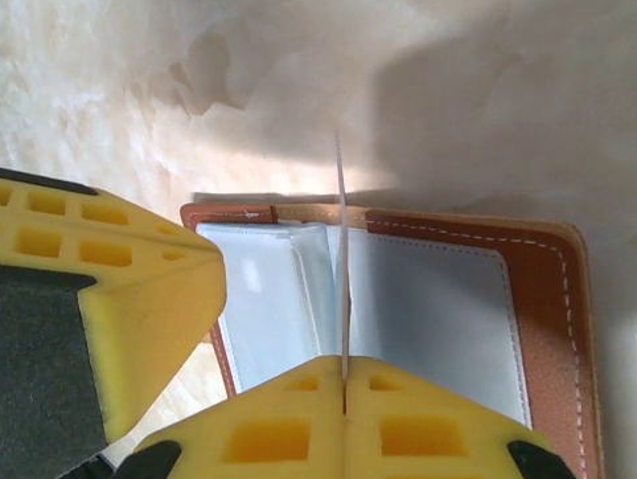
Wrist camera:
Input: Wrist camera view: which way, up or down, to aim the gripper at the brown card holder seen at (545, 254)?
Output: up
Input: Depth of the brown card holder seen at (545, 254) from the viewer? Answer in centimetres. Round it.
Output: 11 centimetres
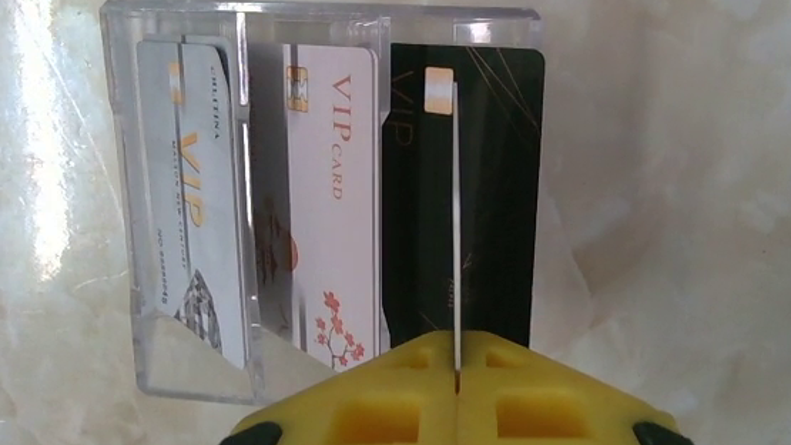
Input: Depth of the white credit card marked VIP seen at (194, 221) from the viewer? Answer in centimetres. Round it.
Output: 16 centimetres
